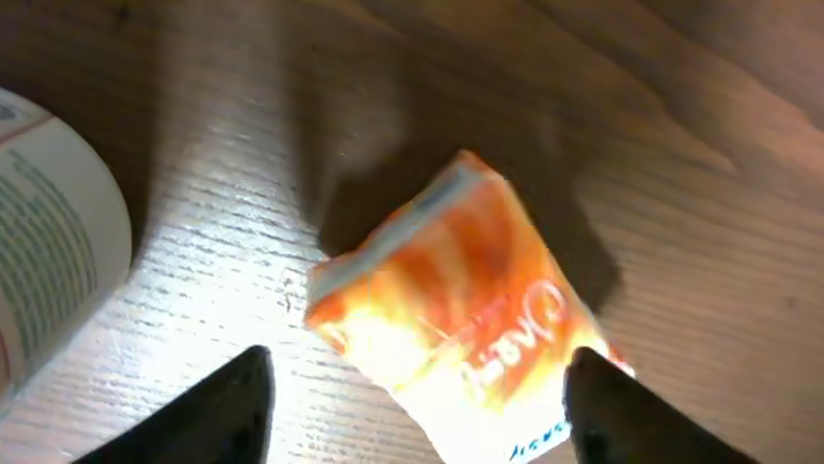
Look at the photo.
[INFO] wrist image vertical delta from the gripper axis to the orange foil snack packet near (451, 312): up: 12 millimetres
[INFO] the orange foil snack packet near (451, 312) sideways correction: right: 8 millimetres
